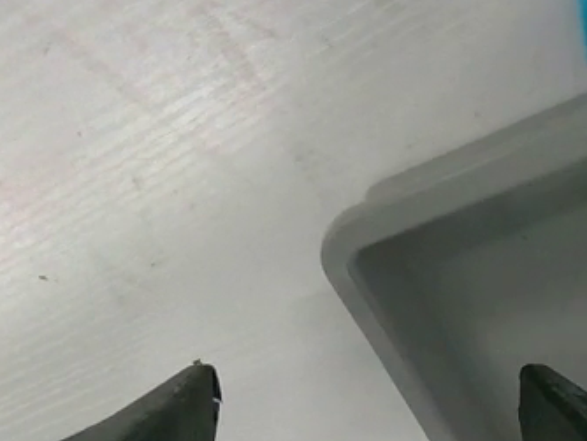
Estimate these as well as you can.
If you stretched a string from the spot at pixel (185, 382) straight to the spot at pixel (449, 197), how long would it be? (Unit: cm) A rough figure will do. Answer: 6 cm.
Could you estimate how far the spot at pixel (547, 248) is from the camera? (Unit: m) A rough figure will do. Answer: 0.17 m.
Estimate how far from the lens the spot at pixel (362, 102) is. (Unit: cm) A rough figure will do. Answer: 17 cm.
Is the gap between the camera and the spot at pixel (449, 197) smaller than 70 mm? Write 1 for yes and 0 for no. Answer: 0
